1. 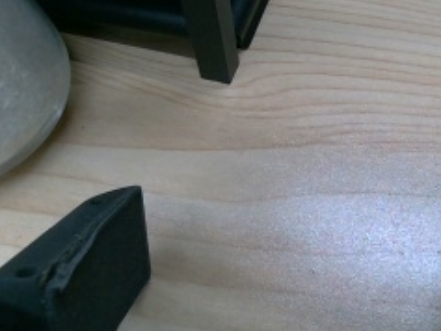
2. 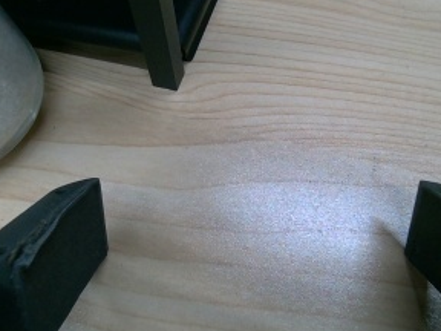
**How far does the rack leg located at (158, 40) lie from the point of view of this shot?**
0.071 m

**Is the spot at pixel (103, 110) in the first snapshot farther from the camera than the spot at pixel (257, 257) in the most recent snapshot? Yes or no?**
Yes

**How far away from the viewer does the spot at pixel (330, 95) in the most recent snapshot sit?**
0.083 m

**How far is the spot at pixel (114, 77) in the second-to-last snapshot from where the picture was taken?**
0.091 m

